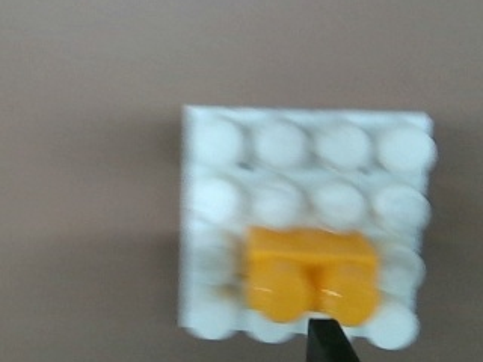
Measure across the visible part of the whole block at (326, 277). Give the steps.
Actual size ≈ 6.3 cm
Endpoints: (241, 272), (377, 280)
Size in pixels = √((377 - 241)² + (280 - 272)²) = 136 px
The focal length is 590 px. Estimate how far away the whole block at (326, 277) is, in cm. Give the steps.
Distance from the camera = focal length × actual size / size in pixels = 590 × 6.3 / 136 = 27.3 cm
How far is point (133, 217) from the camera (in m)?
0.330
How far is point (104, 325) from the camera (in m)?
0.342
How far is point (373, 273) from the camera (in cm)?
27.3
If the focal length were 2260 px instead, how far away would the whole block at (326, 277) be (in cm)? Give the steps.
Distance from the camera = focal length × actual size / size in pixels = 2260 × 6.3 / 136 = 104.7 cm
